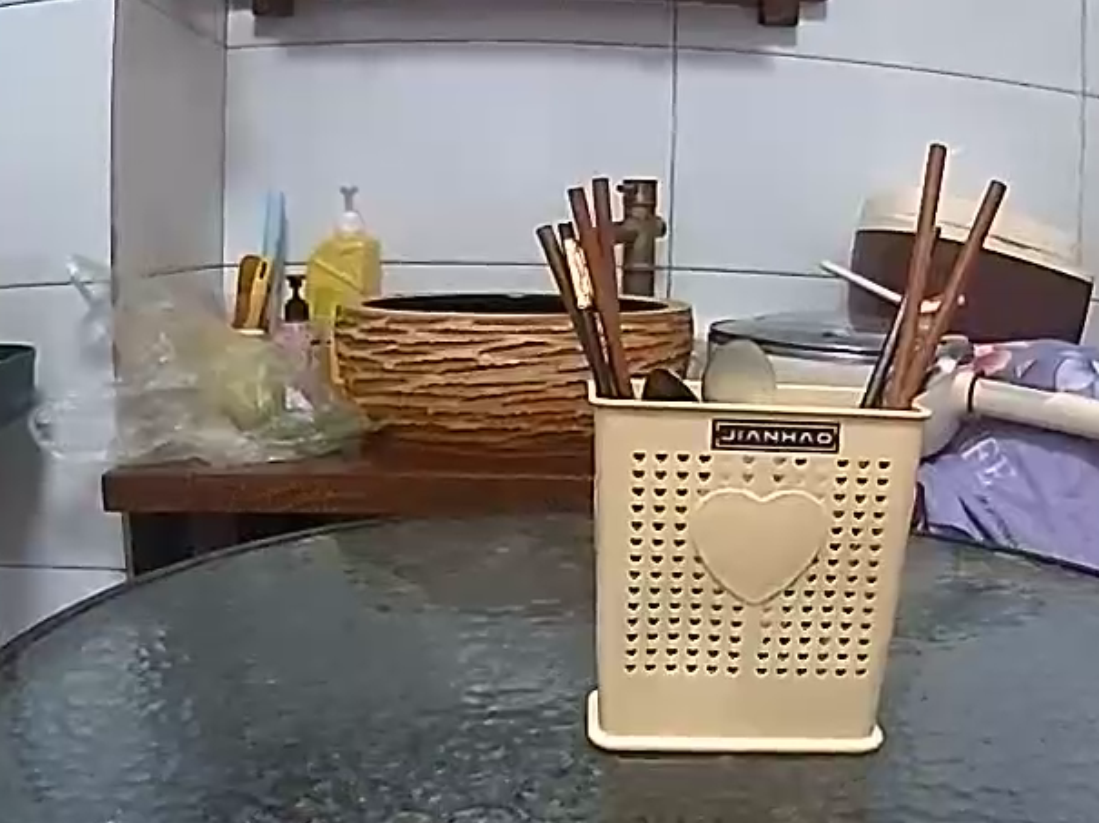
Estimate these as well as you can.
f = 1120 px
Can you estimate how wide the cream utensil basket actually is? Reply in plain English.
Around 132 mm, I'd say.

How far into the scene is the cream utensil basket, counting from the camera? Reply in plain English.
Looks like 462 mm.

